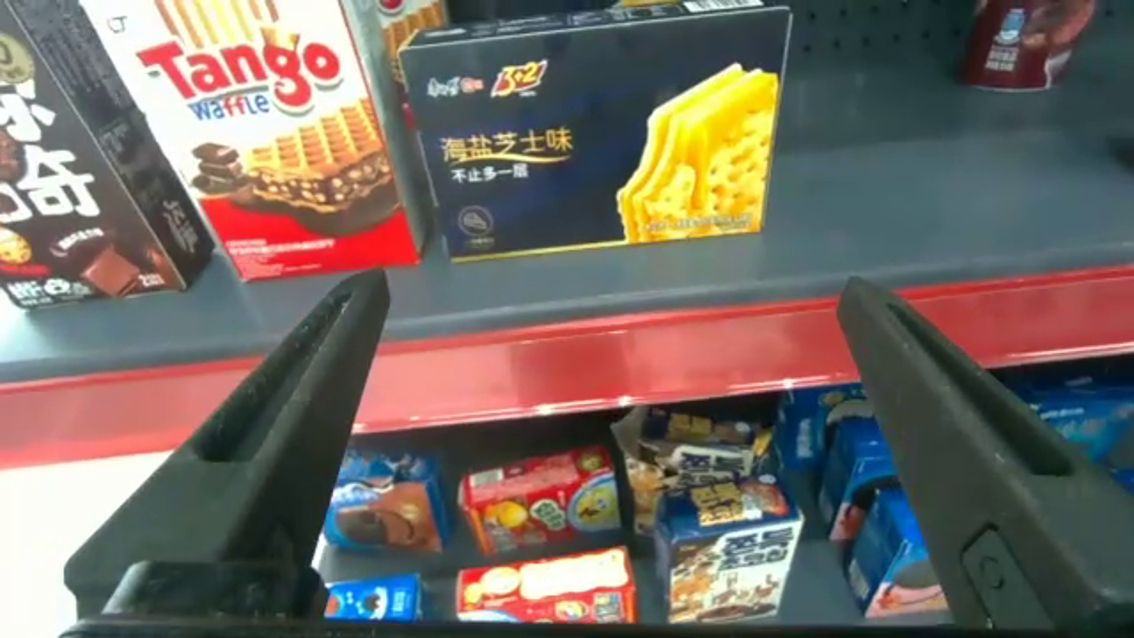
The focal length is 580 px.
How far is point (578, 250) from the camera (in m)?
0.289
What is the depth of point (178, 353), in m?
0.262
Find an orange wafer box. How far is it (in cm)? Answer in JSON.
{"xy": [266, 100], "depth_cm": 23.9}
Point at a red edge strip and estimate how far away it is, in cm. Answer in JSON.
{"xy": [651, 357], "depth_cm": 25.2}
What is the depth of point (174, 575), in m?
0.063
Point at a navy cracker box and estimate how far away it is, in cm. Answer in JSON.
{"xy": [596, 126], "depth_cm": 25.3}
